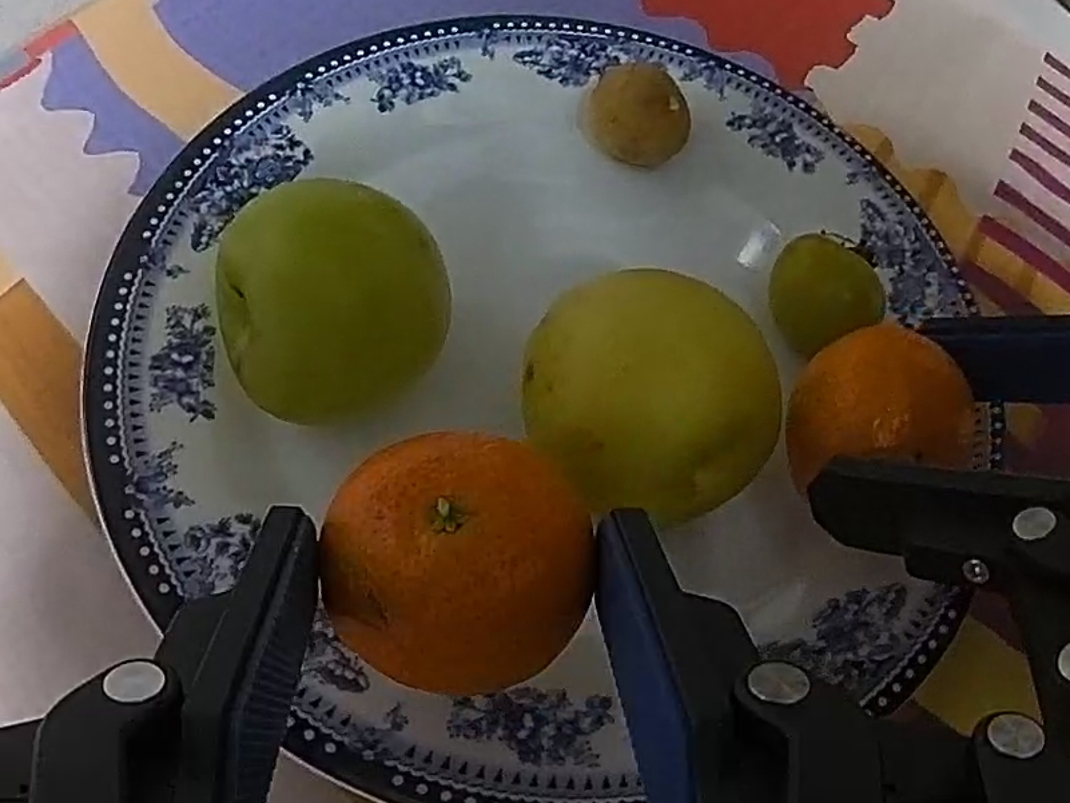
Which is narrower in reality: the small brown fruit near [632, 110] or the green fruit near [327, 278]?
The small brown fruit
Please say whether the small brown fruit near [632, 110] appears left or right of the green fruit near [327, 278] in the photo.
Right
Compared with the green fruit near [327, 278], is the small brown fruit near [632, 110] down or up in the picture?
Up
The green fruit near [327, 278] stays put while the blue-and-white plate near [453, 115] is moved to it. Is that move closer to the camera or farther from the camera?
Closer
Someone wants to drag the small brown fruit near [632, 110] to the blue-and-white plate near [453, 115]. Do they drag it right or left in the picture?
Left
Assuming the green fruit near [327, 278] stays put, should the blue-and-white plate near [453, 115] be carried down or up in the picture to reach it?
Down
